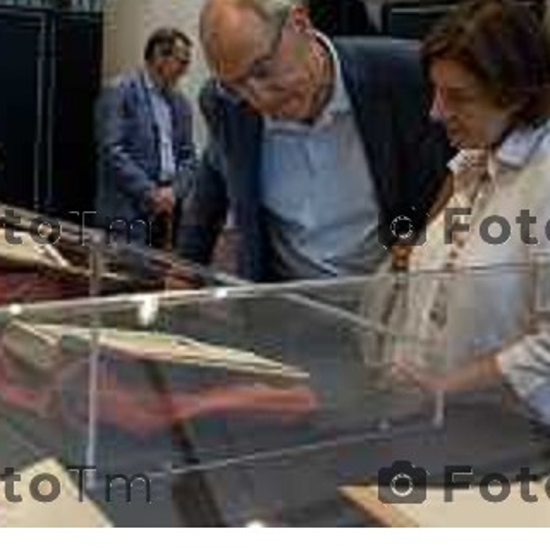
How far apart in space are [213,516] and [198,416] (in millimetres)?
190

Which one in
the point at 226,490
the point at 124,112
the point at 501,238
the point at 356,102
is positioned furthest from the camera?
the point at 124,112

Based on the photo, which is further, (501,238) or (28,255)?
(28,255)

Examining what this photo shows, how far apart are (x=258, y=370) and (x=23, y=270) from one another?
73 centimetres

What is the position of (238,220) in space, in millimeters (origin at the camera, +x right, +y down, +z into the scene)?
(-59, -87, 2204)

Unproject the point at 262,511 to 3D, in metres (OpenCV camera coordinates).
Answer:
(-0.01, 0.22, 1.29)

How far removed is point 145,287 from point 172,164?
2.82 meters

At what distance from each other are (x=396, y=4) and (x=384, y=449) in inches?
234

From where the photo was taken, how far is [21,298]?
2.03 metres

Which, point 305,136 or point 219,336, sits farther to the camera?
point 305,136

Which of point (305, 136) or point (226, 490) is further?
point (305, 136)

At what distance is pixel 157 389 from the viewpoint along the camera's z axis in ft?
4.75

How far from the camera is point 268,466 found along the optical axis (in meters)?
1.39

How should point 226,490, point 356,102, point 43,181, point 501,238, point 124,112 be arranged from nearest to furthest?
point 226,490, point 501,238, point 356,102, point 124,112, point 43,181

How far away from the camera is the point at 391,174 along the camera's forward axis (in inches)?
84.7

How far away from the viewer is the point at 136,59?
513 cm

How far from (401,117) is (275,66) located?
0.23m

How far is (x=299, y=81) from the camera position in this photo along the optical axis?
2.06m

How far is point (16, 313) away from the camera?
55.8 inches

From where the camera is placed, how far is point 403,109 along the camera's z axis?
2144 mm

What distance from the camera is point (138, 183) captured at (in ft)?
15.2

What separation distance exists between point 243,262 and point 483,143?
583 mm

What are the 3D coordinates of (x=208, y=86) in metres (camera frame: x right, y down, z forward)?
(-0.11, -0.31, 2.22)
